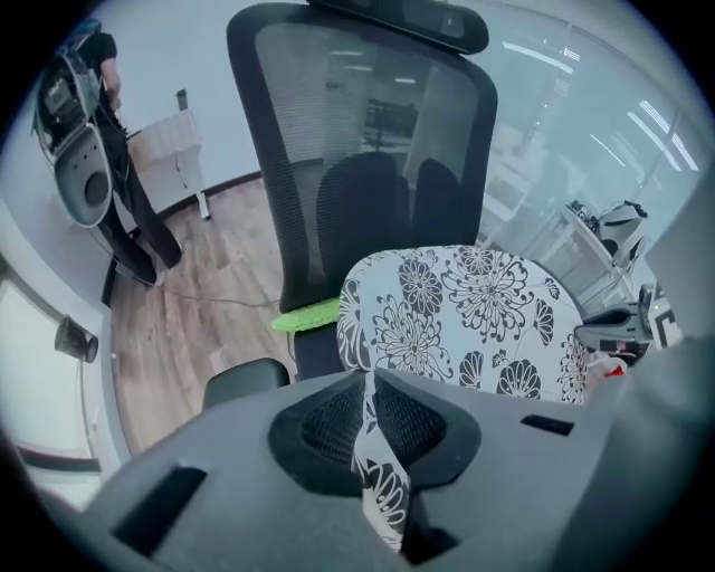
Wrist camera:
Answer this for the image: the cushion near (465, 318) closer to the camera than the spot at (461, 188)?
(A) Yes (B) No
(A)
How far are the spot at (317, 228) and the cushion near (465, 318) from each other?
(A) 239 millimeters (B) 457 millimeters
(A)
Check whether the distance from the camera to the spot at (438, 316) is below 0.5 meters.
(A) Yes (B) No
(A)
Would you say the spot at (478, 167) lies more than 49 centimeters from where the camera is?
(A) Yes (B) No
(B)
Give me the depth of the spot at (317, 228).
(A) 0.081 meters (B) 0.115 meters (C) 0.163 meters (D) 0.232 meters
(D)
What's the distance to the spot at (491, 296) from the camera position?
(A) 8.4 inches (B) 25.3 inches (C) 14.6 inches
(A)
